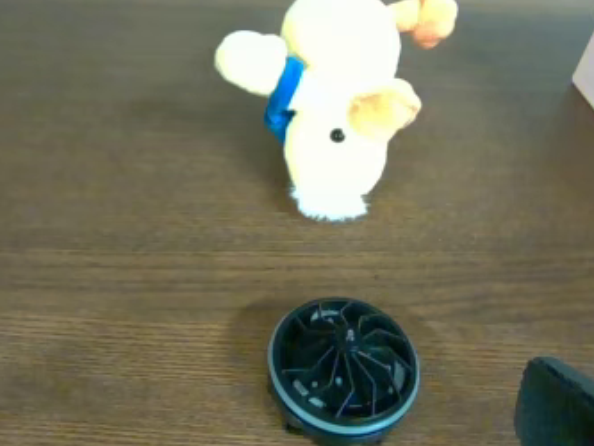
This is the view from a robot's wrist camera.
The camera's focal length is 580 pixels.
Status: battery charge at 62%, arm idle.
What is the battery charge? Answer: The battery charge is 62%.
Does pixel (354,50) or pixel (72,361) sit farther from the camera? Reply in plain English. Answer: Pixel (354,50), by depth.
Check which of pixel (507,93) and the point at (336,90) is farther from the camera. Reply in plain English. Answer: Pixel (507,93) is further away.
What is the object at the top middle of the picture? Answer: A plush toy
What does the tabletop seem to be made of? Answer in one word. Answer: Wood
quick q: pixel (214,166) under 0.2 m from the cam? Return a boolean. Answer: False
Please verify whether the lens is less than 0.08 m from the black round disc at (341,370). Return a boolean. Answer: False
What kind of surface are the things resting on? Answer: They are resting on a flat, dark brown surface with a visible grain.
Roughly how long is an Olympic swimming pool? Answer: 50 metres
